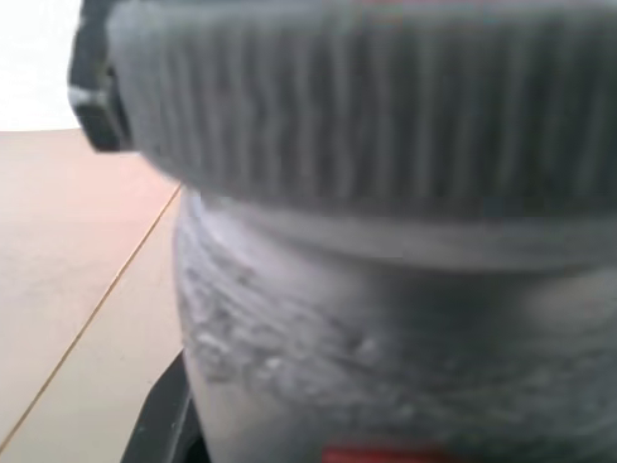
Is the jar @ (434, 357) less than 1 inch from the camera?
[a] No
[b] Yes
a
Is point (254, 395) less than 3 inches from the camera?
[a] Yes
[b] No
a
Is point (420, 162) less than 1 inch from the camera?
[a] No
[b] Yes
a
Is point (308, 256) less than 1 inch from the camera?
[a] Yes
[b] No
b
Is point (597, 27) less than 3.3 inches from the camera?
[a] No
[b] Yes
b
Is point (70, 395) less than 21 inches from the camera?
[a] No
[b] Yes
b
